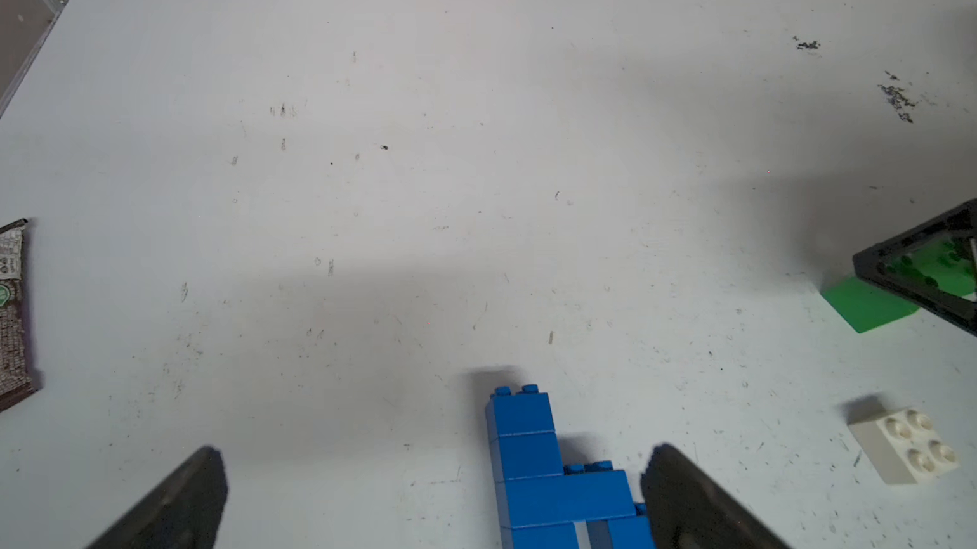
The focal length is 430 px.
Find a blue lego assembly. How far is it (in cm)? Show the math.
Pixel: (551, 496)
Opposite edges: (498, 510), (630, 493)
Size in pixels = √((630 - 498)² + (510 - 493)²) = 133 px
True size ≈ 6.6 cm
Distance from the camera = focal length × true size / size in pixels = 430 × 6.6 / 133 = 21.3 cm
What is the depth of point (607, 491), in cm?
21.6
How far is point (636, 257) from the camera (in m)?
0.32
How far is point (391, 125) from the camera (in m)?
0.37
